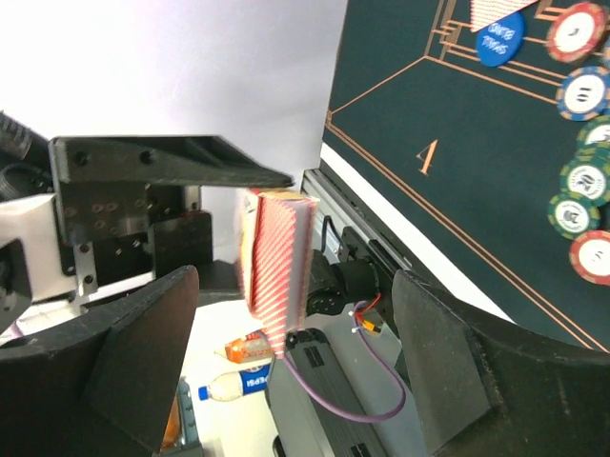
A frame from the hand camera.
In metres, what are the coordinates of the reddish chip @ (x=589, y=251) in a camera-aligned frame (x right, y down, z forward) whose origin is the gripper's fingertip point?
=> (0.216, 0.000, 0.127)
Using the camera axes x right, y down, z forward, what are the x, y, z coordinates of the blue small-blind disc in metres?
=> (0.181, -0.173, 0.340)
